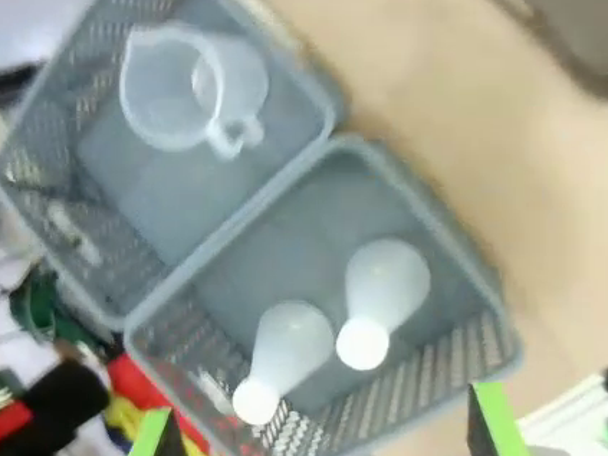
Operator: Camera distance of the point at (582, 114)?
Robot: 415 mm
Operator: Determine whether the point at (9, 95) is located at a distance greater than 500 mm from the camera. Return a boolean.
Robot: True
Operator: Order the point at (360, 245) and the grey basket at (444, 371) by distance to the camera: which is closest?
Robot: The grey basket at (444, 371)
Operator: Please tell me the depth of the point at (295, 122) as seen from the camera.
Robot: 490 mm
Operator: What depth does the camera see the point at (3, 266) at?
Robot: 1747 mm
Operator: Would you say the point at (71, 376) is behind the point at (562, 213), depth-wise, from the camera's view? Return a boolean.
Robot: True
